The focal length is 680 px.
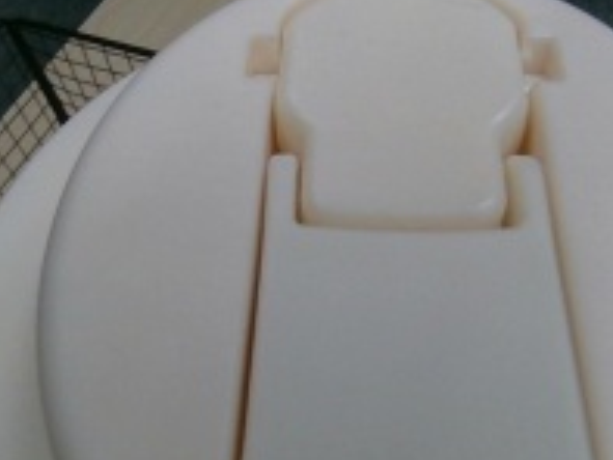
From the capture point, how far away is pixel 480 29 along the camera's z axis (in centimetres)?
7.6

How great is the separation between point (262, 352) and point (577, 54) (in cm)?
4.8

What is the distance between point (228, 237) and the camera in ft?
0.206

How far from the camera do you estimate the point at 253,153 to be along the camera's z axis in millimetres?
69

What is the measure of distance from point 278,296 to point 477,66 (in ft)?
0.112

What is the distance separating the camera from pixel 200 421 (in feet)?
0.175

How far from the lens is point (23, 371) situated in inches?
2.58

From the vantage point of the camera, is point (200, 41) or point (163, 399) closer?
point (163, 399)

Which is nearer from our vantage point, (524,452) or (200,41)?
(524,452)

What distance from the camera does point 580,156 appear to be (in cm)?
6.6

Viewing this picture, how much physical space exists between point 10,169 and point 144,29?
16.8 cm

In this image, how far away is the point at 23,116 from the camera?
20.91 inches

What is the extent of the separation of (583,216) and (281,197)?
0.092ft

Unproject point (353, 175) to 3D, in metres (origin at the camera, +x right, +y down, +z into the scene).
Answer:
(0.004, -0.005, 0.065)

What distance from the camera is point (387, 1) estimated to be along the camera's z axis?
79mm

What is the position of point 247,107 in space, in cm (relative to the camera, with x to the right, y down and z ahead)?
(-0.6, -1.3, 7.3)

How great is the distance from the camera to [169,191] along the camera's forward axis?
66mm

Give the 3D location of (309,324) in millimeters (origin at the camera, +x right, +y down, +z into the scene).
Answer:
(0, 8, 56)

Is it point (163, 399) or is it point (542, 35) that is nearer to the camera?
point (163, 399)

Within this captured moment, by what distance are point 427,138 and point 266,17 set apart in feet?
0.087
